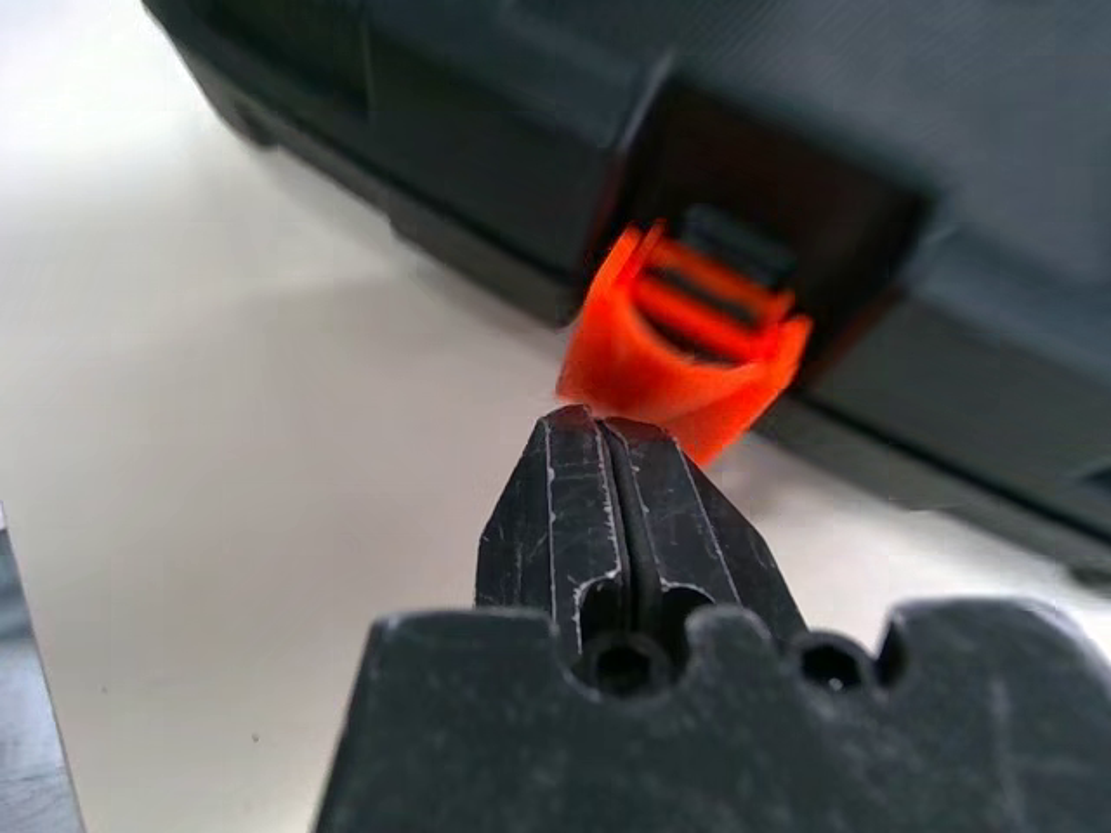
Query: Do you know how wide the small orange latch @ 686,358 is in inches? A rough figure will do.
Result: About 1 inch
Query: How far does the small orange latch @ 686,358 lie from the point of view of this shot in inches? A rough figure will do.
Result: About 4 inches
